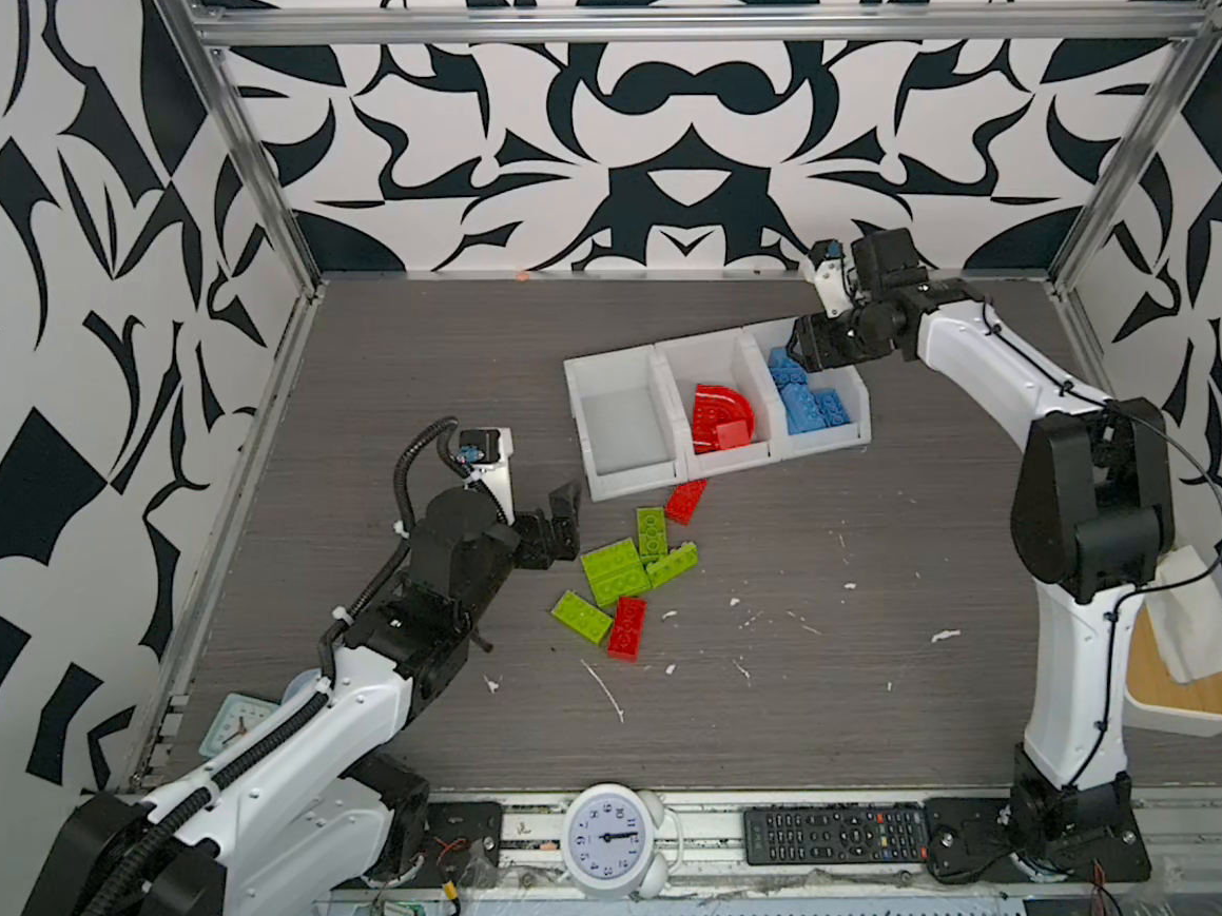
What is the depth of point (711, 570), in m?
0.934
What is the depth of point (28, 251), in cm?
72.6
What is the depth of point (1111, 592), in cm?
58.6
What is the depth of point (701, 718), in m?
0.833
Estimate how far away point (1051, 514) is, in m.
0.570
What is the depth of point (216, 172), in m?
1.054
